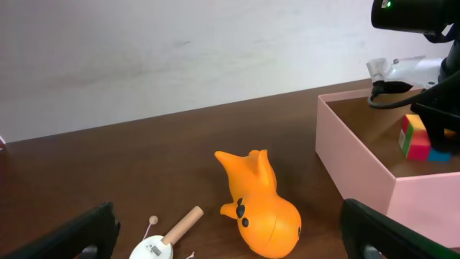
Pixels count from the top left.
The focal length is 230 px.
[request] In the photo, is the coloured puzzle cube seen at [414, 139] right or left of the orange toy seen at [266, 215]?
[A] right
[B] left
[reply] A
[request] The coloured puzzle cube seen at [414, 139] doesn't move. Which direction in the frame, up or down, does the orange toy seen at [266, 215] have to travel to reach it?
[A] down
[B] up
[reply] B
